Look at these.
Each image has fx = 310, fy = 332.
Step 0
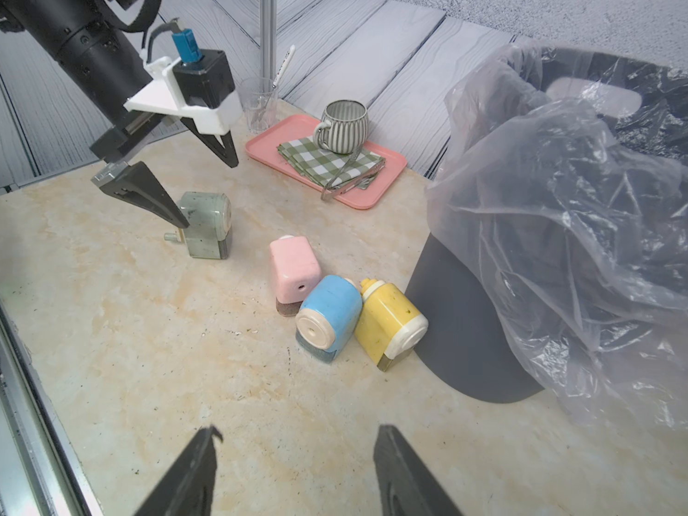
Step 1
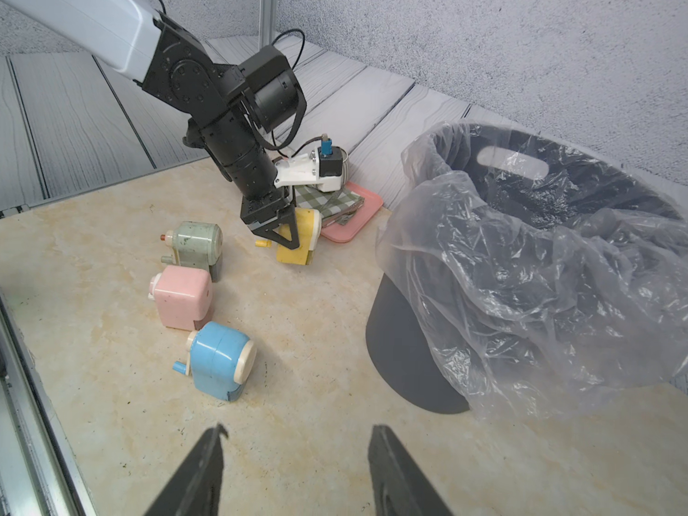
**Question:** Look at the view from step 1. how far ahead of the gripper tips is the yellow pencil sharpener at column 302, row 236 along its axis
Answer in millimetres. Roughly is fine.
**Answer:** 360 mm more.

